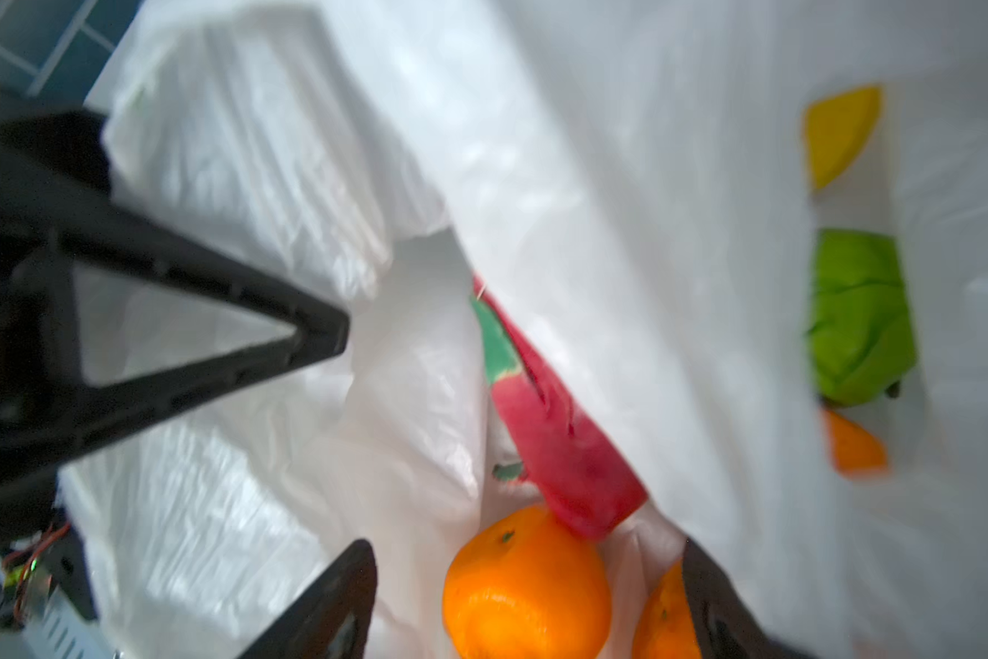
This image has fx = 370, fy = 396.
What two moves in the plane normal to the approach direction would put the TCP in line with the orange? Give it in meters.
Right by 0.002 m; down by 0.058 m.
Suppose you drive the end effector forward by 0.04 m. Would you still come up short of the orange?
No.
